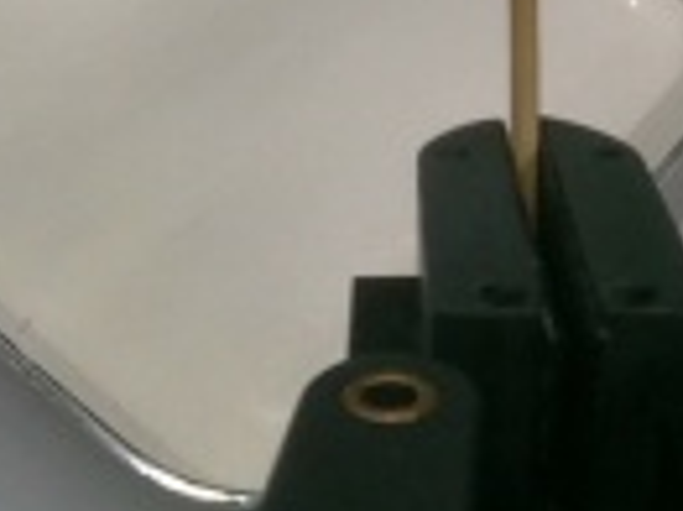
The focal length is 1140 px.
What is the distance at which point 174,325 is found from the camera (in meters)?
0.175

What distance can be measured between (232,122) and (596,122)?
0.065 m

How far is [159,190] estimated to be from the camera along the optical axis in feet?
0.617

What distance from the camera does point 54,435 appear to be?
0.545 ft

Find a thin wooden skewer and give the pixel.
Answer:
(523, 18)

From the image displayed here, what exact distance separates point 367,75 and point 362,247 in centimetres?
3.7

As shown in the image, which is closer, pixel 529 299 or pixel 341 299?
pixel 529 299

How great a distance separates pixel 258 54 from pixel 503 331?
140mm

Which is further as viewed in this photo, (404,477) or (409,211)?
(409,211)

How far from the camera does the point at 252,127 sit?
0.196 metres

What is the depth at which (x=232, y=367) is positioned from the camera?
0.172 m

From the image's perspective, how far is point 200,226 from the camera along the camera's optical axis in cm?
18.5

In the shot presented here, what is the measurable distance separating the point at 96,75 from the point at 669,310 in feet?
0.492

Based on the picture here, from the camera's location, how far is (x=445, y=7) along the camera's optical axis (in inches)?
8.44

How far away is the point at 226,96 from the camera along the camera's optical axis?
0.200m

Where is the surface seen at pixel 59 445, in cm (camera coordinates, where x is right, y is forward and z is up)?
(-3.9, 16.5, -2.6)

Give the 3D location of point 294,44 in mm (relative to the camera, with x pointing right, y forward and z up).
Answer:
(-8, 207, 39)
